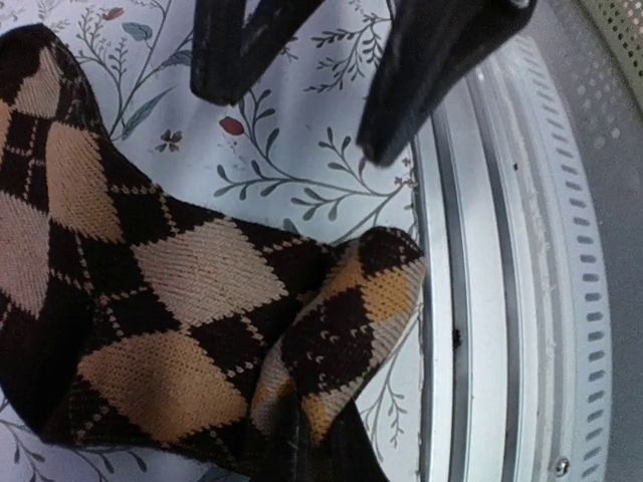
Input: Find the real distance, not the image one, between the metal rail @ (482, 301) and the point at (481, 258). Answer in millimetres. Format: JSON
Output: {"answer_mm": 19}
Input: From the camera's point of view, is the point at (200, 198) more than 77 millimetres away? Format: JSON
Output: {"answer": true}
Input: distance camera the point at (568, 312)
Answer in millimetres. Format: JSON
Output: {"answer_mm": 137}
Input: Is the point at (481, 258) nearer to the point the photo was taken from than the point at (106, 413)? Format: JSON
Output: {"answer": false}
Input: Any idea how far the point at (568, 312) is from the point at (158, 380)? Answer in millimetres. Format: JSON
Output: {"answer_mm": 177}
